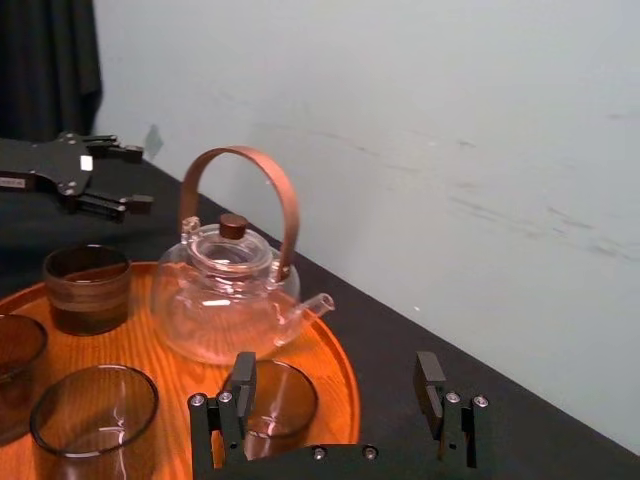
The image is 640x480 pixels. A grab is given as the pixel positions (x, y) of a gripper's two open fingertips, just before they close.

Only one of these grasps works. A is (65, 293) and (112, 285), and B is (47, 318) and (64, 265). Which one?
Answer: B

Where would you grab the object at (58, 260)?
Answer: [[31, 293], [142, 285]]

